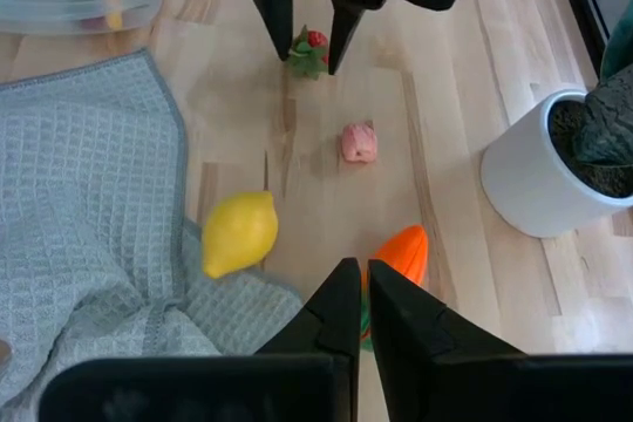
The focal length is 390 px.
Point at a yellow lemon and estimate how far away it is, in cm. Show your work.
Pixel: (239, 232)
Opposite edges: (202, 236), (276, 232)
Apparent span = sqrt((276 - 202)**2 + (236 - 232)**2) = 74 px
Physical span ~ 4.3 cm
Distance = focal length * physical span / apparent span = 390 * 4.3 / 74 = 22.7 cm
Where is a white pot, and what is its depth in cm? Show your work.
Pixel: (542, 198)
Opposite edges: (517, 123), (599, 216)
Apparent span = sqrt((599 - 517)**2 + (216 - 123)**2) = 124 px
Physical span ~ 8.8 cm
Distance = focal length * physical span / apparent span = 390 * 8.8 / 124 = 27.7 cm
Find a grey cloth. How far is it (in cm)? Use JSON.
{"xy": [88, 288], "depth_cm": 17.4}
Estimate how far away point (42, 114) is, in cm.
21.4
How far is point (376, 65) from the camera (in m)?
0.34
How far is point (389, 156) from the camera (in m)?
0.31
